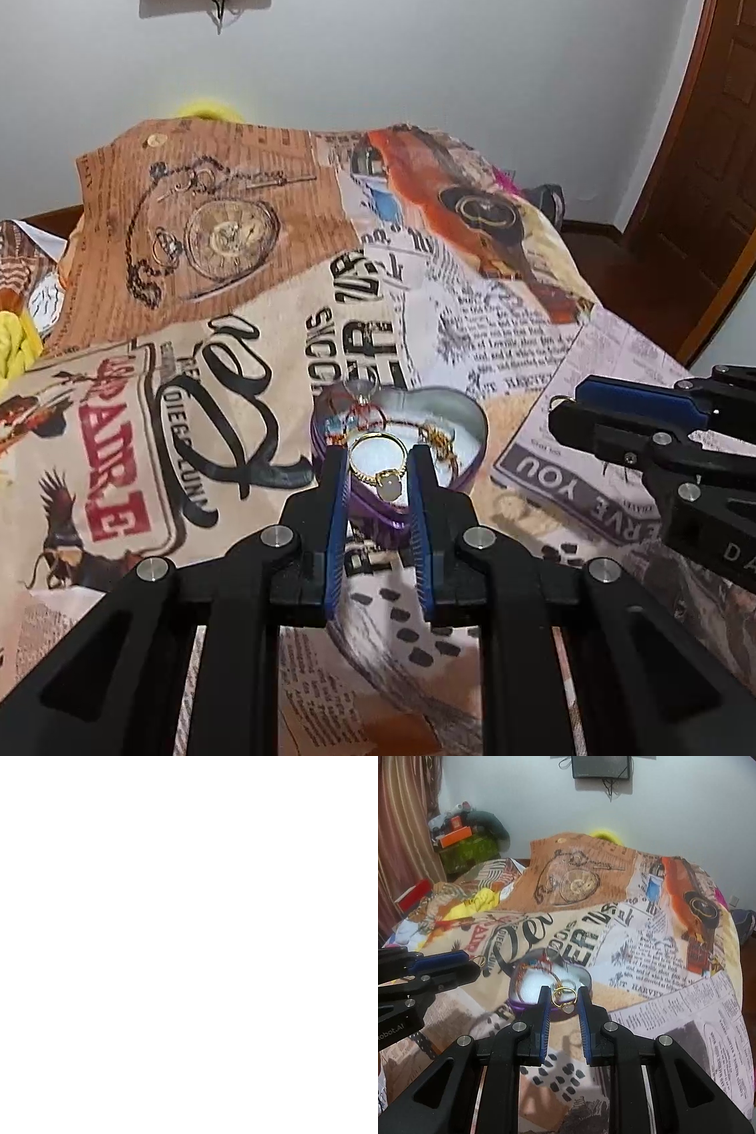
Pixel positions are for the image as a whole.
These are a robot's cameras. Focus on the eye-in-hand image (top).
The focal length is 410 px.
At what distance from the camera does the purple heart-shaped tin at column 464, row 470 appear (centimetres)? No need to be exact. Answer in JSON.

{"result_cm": 21}

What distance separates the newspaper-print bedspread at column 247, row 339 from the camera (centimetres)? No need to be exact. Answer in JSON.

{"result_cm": 32}

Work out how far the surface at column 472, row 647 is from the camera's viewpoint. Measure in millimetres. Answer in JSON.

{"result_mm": 159}

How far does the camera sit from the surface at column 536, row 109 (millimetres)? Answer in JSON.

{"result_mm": 1338}

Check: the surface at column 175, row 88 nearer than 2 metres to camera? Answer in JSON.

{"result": true}

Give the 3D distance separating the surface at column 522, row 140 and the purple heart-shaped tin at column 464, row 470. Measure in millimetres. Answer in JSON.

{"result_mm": 1716}

